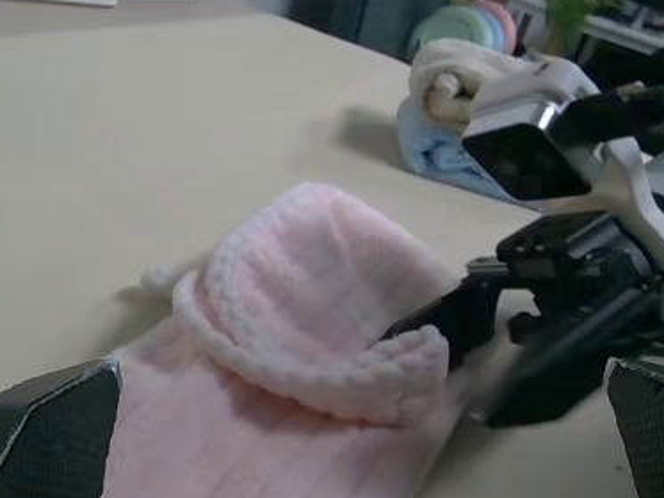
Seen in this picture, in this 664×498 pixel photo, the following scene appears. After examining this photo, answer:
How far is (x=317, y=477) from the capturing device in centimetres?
22.8

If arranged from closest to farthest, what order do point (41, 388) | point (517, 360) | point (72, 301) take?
point (41, 388), point (517, 360), point (72, 301)

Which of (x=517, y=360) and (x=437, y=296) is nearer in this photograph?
(x=517, y=360)

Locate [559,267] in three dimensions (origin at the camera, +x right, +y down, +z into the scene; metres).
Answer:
(0.084, 0.007, 0.264)

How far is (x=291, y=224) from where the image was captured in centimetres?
29.7

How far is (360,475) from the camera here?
235 millimetres

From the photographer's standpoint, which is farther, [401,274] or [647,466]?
[401,274]

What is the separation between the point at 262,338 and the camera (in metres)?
0.254

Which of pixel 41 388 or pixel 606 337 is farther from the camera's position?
pixel 606 337

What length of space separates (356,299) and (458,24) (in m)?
1.354

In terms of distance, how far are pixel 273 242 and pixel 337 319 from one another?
41mm

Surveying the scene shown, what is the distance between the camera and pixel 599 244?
26.4cm

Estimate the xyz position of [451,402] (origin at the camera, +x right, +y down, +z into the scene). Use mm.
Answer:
(49, 64, 289)

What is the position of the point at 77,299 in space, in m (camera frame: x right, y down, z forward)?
(-0.106, 0.021, 0.286)

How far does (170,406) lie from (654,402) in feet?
0.574

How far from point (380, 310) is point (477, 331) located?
1.67 inches

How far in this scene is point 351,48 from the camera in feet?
2.921

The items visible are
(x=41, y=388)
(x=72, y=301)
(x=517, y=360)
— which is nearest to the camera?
(x=41, y=388)

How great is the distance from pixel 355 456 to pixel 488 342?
0.319 ft

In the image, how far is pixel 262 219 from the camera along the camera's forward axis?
0.958 ft

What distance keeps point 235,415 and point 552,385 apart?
0.105 m

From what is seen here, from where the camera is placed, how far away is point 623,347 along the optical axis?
0.234 meters

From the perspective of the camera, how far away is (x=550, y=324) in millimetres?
249
